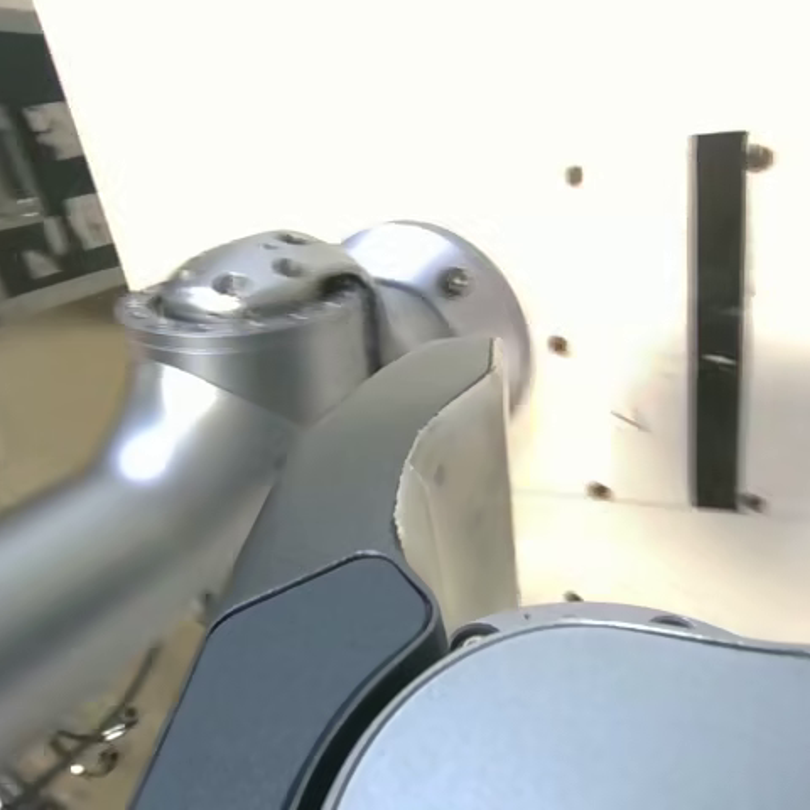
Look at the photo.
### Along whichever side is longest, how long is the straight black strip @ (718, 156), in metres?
around 0.15 m

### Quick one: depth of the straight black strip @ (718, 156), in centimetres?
around 22 cm

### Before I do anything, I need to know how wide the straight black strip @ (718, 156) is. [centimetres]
around 2 cm

